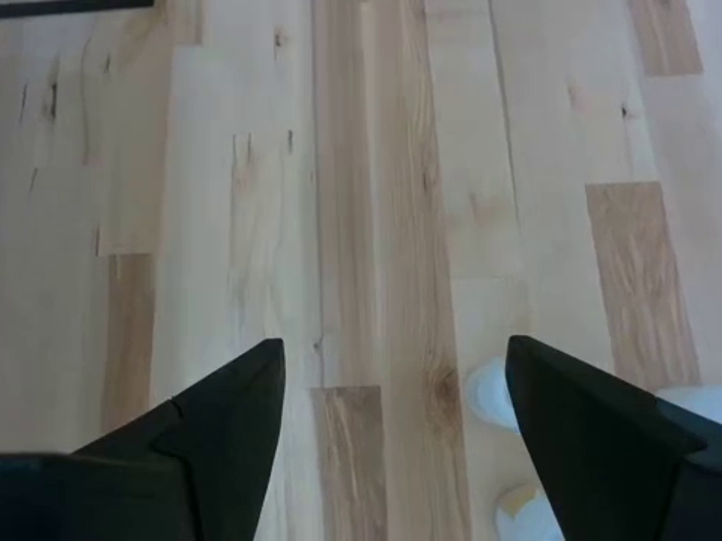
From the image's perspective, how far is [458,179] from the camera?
1.008 ft

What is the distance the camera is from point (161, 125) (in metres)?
0.320

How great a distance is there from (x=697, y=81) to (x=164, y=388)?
1.273 feet

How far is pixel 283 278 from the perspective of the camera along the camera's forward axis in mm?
292

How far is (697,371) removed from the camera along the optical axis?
275 mm

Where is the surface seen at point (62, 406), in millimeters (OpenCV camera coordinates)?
(-171, 78, 273)

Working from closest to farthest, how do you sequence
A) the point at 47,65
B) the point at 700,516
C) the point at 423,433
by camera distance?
1. the point at 700,516
2. the point at 423,433
3. the point at 47,65

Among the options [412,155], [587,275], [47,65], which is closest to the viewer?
[587,275]

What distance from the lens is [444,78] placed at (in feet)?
1.072

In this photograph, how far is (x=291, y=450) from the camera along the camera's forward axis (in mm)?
266

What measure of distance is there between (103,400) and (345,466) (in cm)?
14.3

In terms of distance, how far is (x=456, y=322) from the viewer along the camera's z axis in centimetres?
28.4

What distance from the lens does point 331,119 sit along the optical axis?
1.049 ft

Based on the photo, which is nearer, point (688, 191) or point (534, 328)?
point (534, 328)

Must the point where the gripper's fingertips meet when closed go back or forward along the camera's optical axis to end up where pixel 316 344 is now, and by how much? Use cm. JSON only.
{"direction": "forward", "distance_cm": 17.1}

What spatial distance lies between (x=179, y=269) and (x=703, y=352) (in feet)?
1.012

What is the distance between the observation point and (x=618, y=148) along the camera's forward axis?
31.1 centimetres

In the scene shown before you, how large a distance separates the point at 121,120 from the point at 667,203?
0.354m

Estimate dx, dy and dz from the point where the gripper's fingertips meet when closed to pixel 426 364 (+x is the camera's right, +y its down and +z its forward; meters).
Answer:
(0.029, 0.033, 0.168)

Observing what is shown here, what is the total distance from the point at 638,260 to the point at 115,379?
31.5 cm

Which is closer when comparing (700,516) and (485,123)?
(700,516)

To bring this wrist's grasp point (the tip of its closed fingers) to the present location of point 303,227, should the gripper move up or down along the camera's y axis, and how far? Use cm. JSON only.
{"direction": "up", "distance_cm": 4.7}

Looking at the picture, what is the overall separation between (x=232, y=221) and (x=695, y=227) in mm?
283

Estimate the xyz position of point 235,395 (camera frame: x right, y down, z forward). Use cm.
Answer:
(-2.0, 2.0, 7.5)

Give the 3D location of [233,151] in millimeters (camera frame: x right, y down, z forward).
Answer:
(-83, -77, 315)

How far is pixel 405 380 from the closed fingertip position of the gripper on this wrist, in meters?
0.172

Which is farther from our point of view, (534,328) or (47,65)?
(47,65)
